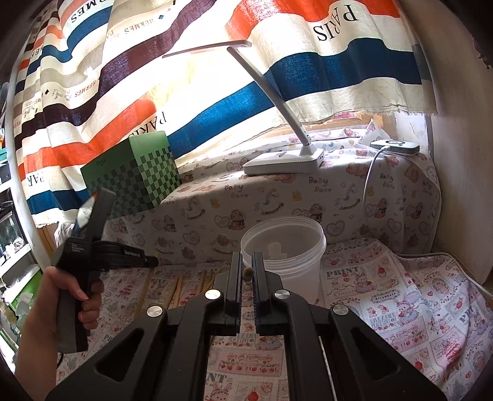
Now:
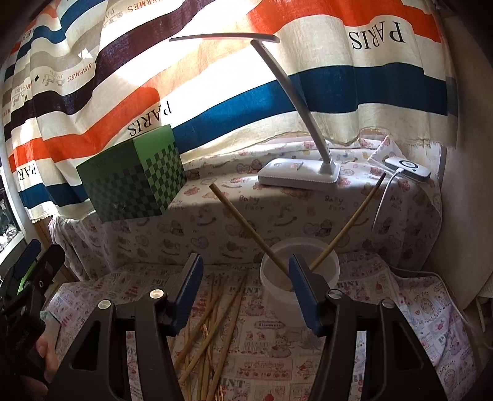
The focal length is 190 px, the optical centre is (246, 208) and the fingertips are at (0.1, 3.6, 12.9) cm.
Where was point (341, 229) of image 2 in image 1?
[332, 213]
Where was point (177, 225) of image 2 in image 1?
[170, 220]
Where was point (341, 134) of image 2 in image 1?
[313, 112]
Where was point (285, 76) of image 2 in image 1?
[260, 74]
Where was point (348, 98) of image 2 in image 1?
[314, 79]
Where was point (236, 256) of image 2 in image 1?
[228, 251]
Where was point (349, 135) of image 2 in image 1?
[320, 112]
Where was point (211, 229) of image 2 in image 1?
[201, 222]
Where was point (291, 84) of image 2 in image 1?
[265, 80]
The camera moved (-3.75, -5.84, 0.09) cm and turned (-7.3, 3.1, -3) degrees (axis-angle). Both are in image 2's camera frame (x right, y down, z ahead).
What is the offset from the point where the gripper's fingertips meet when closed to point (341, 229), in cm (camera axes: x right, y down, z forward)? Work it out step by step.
Match in image 1: (332, 213)
Lens distortion: small
Corrected for the turn = (332, 213) rotated by (7.3, -3.1, 3) degrees = (320, 193)
Disparity in y = 193 - 229 = -36 px
Pixels from centre = 193 - 208 = -15 px
Depth = (focal length · move down - pixels from centre · move ahead) / disparity = (190 · (-5.84) - (-15) · 0.09) / (-36) = (-1109.6 - (-1.35)) / (-36) = -1108.25 / (-36) = 30.8 cm
Right of the camera ≈ 17.0 cm
Down from the camera ≈ 3.7 cm
From the fingertips = (right, down, depth) - fingertips = (17.0, 3.7, 30.8) - (0.1, 3.6, 12.9) = (16.9, 0.1, 17.9) cm
Is that point where the fingertips would close? no
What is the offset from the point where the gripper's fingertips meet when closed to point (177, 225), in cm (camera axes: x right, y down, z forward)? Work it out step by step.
Match in image 1: (170, 220)
Lens distortion: small
Corrected for the turn = (170, 220) rotated by (7.3, -3.1, 3) degrees = (158, 191)
Disparity in y = 191 - 225 = -34 px
Pixels from centre = 191 - 208 = -17 px
Depth = (focal length · move down - pixels from centre · move ahead) / disparity = (190 · (-5.84) - (-17) · 0.09) / (-34) = (-1109.6 - (-1.53)) / (-34) = -1108.07 / (-34) = 32.6 cm
Right of the camera ≈ -12.4 cm
Down from the camera ≈ 3.2 cm
From the fingertips = (right, down, depth) - fingertips = (-12.4, 3.2, 32.6) - (0.1, 3.6, 12.9) = (-12.5, -0.4, 19.7) cm
Is that point where the fingertips would close? no
